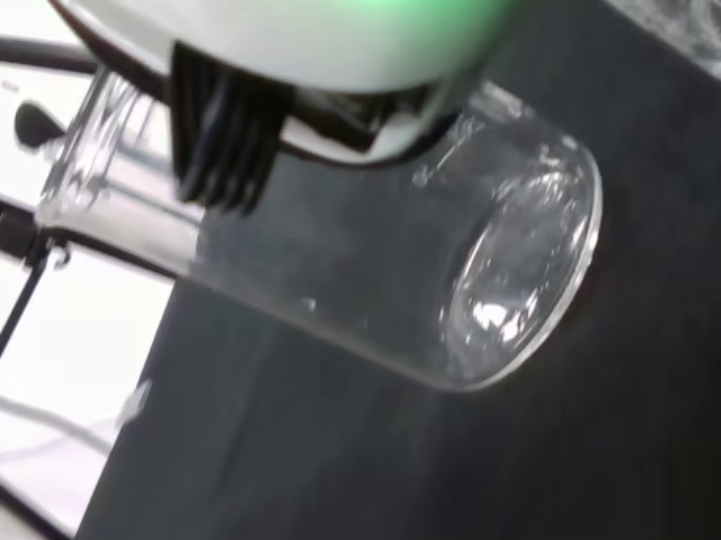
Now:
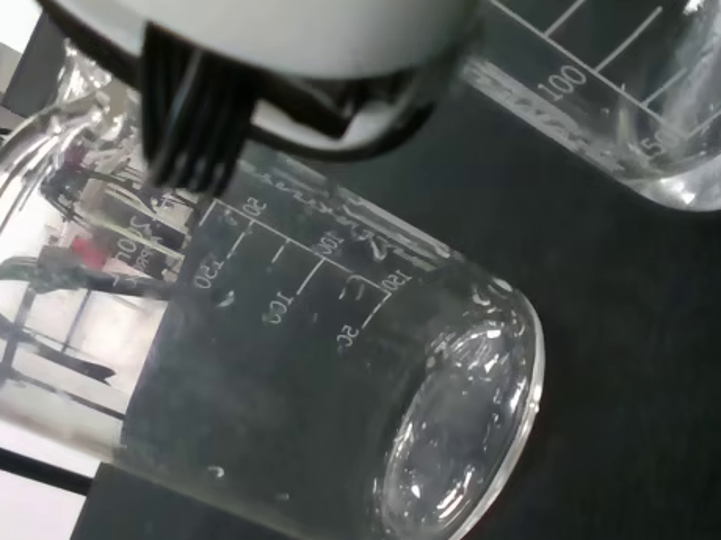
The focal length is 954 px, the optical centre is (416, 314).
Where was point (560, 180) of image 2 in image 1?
[635, 36]
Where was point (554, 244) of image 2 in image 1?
[623, 103]
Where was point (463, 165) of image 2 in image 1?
[543, 3]
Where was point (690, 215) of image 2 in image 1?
out of view
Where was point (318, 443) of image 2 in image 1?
[394, 277]
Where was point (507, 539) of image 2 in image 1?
[554, 373]
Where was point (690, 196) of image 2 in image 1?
out of view
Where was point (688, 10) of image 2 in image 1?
out of view
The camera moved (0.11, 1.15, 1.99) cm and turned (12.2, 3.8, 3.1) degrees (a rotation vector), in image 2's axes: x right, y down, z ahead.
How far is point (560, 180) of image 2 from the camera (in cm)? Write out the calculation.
Match in image 1: (635, 36)
Lens distortion: small
With the camera's turn undone = (635, 36) rotated by (-12.2, -3.8, -3.1) degrees = (553, 239)
Parallax in y = 239 - 180 = 59 px
Pixels from centre = 239 - 314 = -75 px
Depth = (focal length * move down - pixels from centre * move ahead) / parallax = (954 * 1.15 - (-75) * 1.99) / 59 = (1097.1 - (-149.25)) / 59 = 1246.35 / 59 = 21.1 cm
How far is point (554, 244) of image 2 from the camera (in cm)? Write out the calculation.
Match in image 1: (623, 103)
Lens distortion: small
With the camera's turn undone = (623, 103) rotated by (-12.2, -3.8, -3.1) degrees = (547, 302)
Parallax in y = 302 - 244 = 58 px
Pixels from centre = 302 - 314 = -12 px
Depth = (focal length * move down - pixels from centre * move ahead) / parallax = (954 * 1.15 - (-12) * 1.99) / 58 = (1097.1 - (-23.88)) / 58 = 1120.98 / 58 = 19.3 cm
